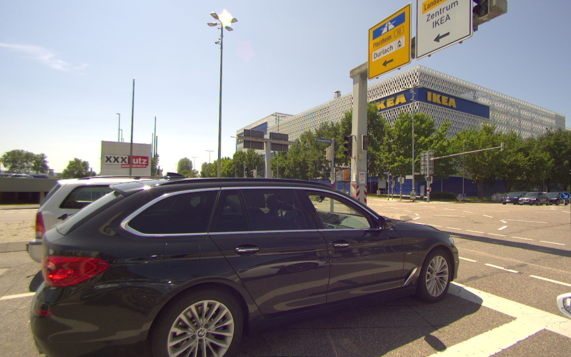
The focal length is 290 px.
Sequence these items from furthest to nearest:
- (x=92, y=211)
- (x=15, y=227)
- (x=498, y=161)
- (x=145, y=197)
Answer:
(x=498, y=161), (x=15, y=227), (x=145, y=197), (x=92, y=211)

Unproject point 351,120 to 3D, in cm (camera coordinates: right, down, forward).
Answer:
(254, -232, 1168)

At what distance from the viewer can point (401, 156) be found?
5042 centimetres

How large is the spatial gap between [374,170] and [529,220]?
5212 cm

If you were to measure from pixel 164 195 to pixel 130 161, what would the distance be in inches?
1394

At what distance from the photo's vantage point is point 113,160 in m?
32.6

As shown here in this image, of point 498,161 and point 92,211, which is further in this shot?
point 498,161

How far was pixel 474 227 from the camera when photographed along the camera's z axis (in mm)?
9870

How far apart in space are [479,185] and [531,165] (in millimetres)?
13076

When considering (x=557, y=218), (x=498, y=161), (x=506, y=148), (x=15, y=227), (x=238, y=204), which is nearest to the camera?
(x=238, y=204)

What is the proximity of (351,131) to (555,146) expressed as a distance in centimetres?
7995

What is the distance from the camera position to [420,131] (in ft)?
174

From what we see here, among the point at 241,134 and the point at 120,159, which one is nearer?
the point at 241,134

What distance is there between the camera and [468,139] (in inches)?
2003

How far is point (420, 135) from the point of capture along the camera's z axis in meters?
49.6

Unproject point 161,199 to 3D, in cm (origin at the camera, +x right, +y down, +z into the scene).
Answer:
(-101, 15, 234)

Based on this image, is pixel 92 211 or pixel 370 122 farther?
pixel 370 122

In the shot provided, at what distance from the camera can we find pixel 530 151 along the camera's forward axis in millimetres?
56557

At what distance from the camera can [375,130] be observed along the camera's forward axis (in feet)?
199

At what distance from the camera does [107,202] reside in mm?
2151

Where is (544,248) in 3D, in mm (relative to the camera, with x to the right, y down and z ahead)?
(5901, 1494, 6721)

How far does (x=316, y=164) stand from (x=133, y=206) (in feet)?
230

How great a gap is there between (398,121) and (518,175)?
111 ft
